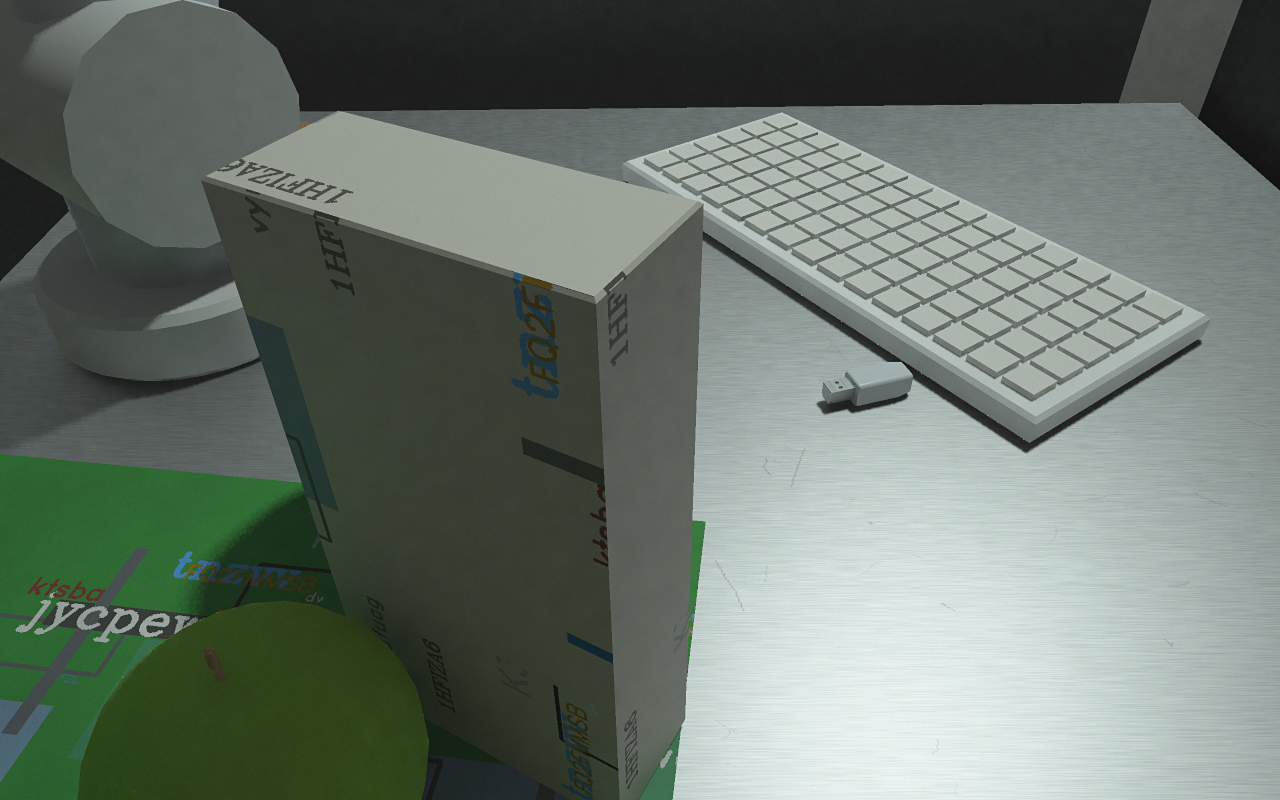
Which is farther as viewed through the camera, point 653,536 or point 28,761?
point 28,761

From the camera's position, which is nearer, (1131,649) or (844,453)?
(1131,649)

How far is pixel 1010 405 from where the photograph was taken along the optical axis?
0.394 m

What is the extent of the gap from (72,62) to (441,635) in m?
0.260

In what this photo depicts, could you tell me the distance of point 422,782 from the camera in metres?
0.243

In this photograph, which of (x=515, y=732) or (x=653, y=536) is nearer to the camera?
(x=653, y=536)

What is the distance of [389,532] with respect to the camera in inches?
9.32

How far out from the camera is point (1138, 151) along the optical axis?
611 mm

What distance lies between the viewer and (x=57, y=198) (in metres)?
2.433

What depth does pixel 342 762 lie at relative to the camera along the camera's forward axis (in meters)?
0.217

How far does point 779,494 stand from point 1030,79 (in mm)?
563

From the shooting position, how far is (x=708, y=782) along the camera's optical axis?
281 mm

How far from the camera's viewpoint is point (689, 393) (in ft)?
0.679

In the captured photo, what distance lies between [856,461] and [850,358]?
7.1 cm

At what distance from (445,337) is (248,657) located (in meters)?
0.102

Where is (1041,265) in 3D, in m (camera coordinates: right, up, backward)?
(0.201, 0.067, -0.472)

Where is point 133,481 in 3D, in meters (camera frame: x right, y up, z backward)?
(-0.205, -0.033, -0.381)
